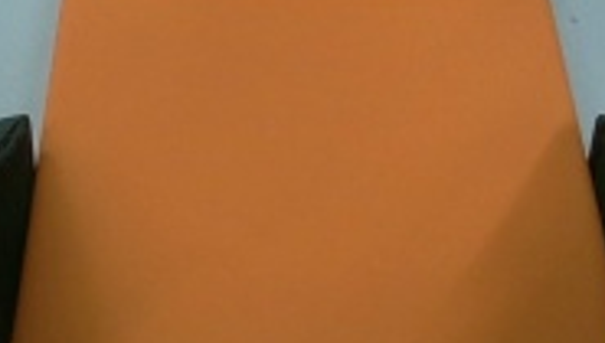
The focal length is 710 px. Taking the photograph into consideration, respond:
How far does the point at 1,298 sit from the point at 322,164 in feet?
0.130

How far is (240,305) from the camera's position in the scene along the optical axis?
7.8 cm

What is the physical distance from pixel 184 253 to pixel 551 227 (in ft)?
0.137

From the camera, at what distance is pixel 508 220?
0.084 metres

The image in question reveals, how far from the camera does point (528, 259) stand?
82mm

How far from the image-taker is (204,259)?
79 millimetres

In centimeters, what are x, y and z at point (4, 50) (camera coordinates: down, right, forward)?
(-2.0, -5.0, 11.3)

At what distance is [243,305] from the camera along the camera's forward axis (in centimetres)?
7.8

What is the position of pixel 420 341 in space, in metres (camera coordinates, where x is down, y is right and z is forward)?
(0.018, 0.012, 0.078)

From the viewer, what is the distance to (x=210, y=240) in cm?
8.0

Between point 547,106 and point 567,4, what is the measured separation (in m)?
0.041

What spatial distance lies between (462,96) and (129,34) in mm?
43

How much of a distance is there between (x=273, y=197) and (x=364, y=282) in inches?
0.56

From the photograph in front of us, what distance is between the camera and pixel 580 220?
0.278ft

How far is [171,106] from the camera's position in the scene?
87 millimetres

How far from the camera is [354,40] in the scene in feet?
0.304

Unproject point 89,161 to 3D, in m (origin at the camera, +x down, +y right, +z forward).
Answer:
(-0.001, -0.026, 0.084)

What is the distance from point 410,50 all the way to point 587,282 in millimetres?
35
